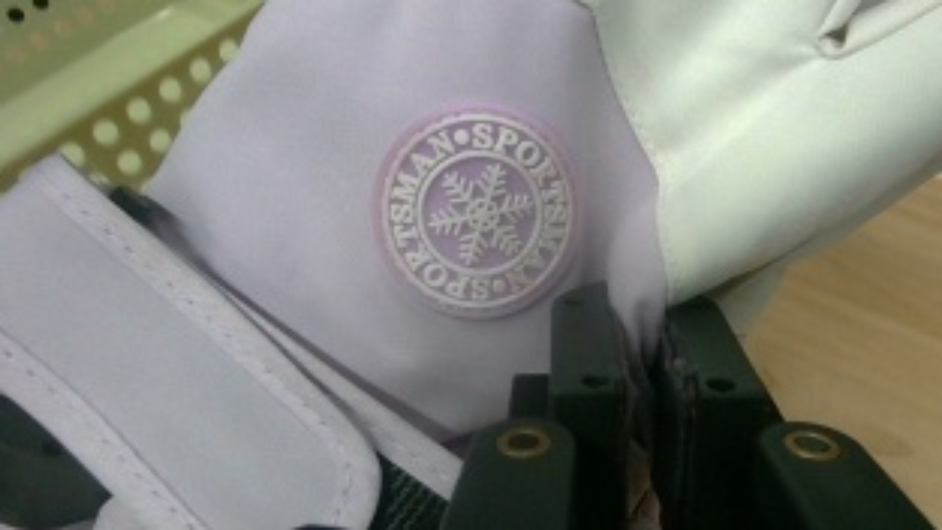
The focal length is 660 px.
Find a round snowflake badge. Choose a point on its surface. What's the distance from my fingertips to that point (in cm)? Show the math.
Where the fingertips would meet: pixel (616, 362), depth: about 11.2 cm
Round snowflake badge: pixel (480, 212), depth: about 9.2 cm
Ahead = object depth - fingertip depth = 9.2 - 11.2 = -2.0 cm
Right of the fingertips: about -2.1 cm
Down from the fingertips: about -2.3 cm
Straight-line distance = sqrt(ahead^2 + right^2 + down^2) = sqrt((-2.0)^2 + (-2.1)^2 + (-2.3)^2) = 3.7 cm
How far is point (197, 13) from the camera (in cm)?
41.8
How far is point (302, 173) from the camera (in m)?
0.094
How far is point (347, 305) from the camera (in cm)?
9.3
